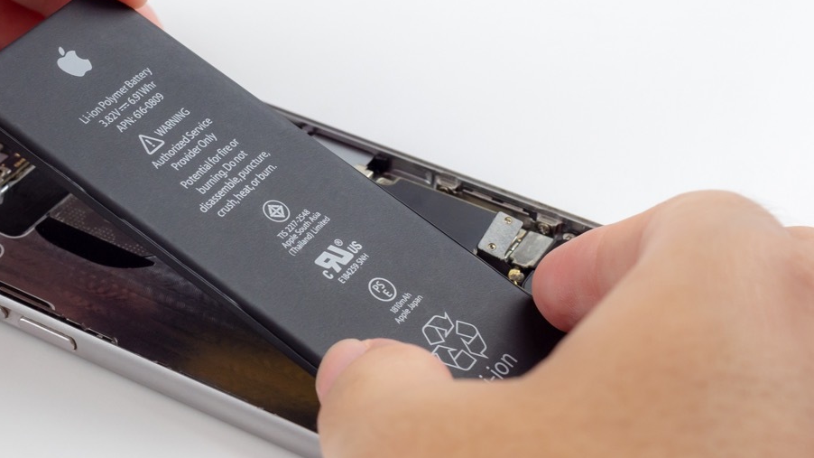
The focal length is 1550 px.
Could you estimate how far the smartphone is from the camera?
Roughly 0.235 meters.
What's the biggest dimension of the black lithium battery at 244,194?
Probably 0.089 meters.
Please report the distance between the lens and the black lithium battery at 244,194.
Roughly 0.225 meters.
